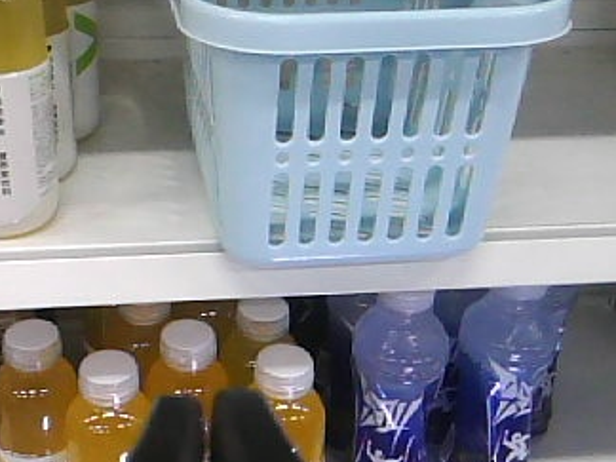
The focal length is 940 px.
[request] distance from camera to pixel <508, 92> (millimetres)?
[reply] The estimated depth of pixel <508, 92> from the camera is 488mm.
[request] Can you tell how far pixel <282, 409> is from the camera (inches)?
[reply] The distance between the lens and pixel <282, 409> is 25.1in.
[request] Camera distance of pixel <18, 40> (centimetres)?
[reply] Pixel <18, 40> lies at roughly 48.3cm from the camera.
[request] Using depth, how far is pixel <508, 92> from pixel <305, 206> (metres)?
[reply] Pixel <508, 92> and pixel <305, 206> sit about 0.118m from each other.
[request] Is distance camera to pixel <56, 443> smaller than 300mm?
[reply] no
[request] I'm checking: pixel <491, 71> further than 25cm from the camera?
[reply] yes
